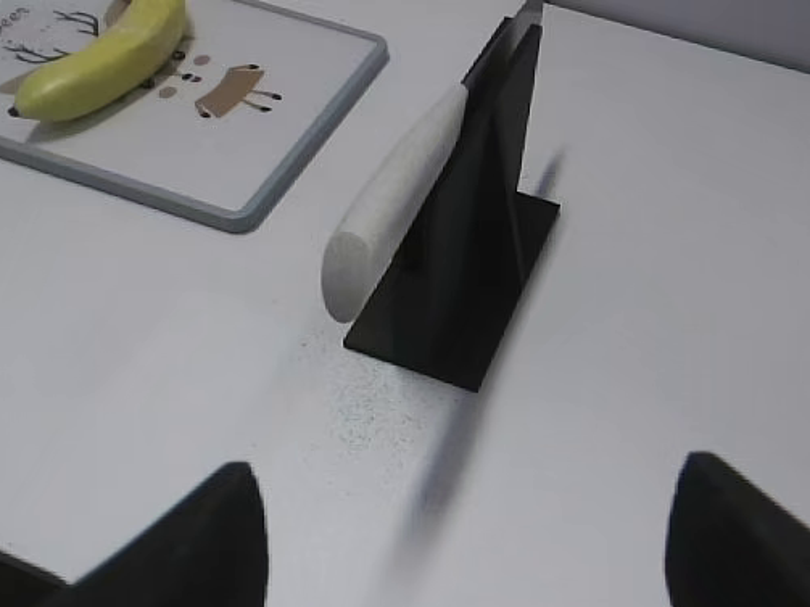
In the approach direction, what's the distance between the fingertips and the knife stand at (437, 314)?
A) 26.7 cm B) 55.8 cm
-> A
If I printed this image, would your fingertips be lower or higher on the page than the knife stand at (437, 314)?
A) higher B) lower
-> B
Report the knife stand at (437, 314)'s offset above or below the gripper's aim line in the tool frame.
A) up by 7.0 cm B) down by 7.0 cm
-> B
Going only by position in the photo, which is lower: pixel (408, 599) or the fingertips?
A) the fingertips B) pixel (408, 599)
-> B
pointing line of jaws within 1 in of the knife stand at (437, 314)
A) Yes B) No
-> B
